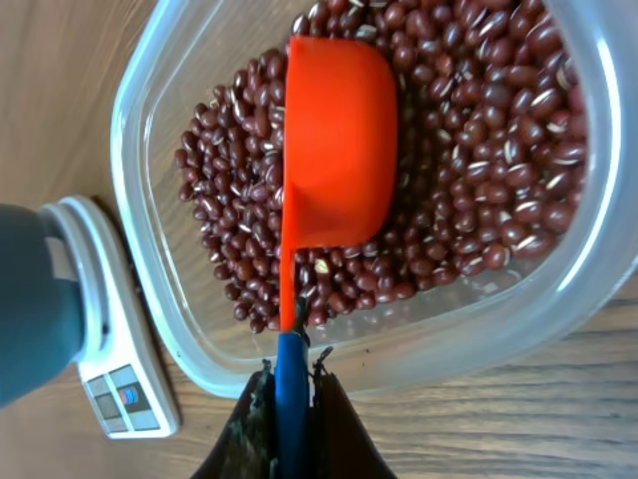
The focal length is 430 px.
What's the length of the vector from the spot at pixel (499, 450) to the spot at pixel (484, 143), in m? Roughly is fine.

0.11

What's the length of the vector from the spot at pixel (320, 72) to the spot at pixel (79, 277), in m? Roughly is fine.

0.29

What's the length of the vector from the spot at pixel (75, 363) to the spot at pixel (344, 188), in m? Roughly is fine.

0.53

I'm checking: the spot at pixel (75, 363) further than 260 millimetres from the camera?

Yes.

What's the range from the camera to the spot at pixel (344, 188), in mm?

111

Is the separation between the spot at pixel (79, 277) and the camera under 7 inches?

No.

